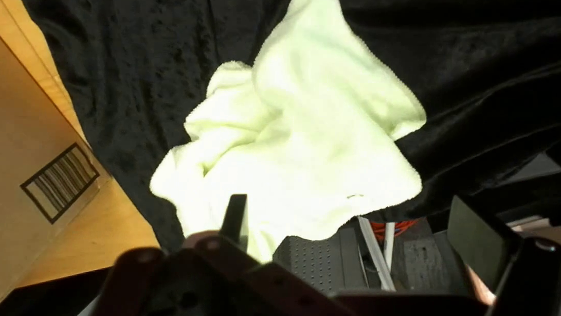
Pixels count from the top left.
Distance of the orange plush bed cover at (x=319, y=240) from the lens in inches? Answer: No orange plush bed cover in view, so I can't say.
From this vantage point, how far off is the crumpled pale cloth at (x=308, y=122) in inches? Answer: roughly 11.1 in
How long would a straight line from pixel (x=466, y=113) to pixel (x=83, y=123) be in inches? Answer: roughly 13.0 in
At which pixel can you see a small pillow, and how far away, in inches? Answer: I can't spot any small pillow.
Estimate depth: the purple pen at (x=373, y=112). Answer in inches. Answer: I don't see a purple pen.
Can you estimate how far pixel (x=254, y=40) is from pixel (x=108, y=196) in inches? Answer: roughly 8.7 in
